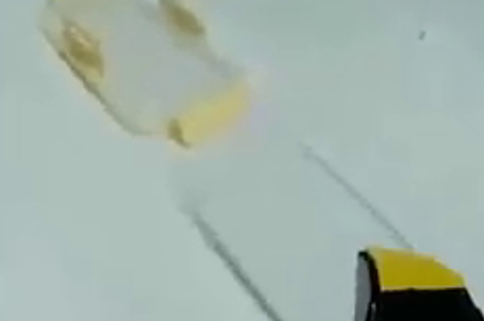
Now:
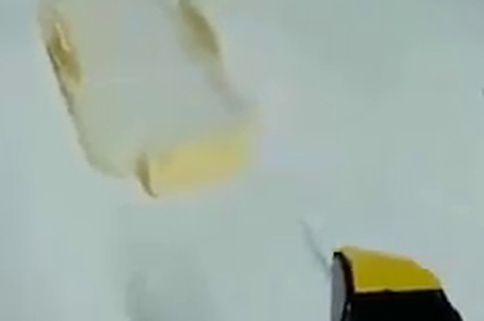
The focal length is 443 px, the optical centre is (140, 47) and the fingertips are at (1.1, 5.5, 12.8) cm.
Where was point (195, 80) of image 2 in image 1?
[190, 57]
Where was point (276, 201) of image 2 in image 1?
[281, 135]
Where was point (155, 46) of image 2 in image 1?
[150, 37]
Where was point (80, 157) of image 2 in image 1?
[116, 127]
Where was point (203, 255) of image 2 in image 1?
[239, 181]
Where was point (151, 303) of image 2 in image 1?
[211, 223]
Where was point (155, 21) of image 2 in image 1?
[143, 19]
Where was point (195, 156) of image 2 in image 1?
[208, 112]
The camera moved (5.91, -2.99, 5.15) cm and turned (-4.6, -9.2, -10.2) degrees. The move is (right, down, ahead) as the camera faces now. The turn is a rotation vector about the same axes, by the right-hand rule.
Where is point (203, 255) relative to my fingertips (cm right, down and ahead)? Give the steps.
Same point in image 1: (239, 181)
Lens distortion: large, but it has little effect on this depth
Corrected for the turn = (239, 181) rotated by (4.6, 9.2, 10.2) degrees = (290, 170)
Disparity in x = 290 - 203 = 87 px
Pixels from centre = 290 - 140 = 150 px
Depth = (focal length × move right - pixels from centre × move ahead) / disparity = (443 × 5.91 - 150 × 5.15) / 87 = (2618.13 - 772.5) / 87 = 1845.63 / 87 = 21.2 cm
Right of the camera ≈ 3.3 cm
Down from the camera ≈ 10.9 cm
Offset = (right, down, depth) - fingertips = (3.3, 10.9, 21.2) - (1.1, 5.5, 12.8) = (2.2, 5.4, 8.4) cm
Would the fingertips close on that exact spot? no
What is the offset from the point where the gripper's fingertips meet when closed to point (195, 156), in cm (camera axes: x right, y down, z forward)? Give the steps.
Same point in image 1: (208, 112)
Lens distortion: small
Corrected for the turn = (208, 112) rotated by (4.6, 9.2, 10.2) degrees = (272, 96)
Disparity in x = 272 - 195 = 77 px
Pixels from centre = 272 - 140 = 132 px
Depth = (focal length × move right - pixels from centre × move ahead) / disparity = (443 × 5.91 - 132 × 5.15) / 77 = (2618.13 - 679.8) / 77 = 1938.33 / 77 = 25.2 cm
Right of the camera ≈ 3.2 cm
Down from the camera ≈ 6.4 cm
Offset = (right, down, depth) - fingertips = (3.2, 6.4, 25.2) - (1.1, 5.5, 12.8) = (2.1, 0.9, 12.4) cm
Would the fingertips close on that exact spot? no
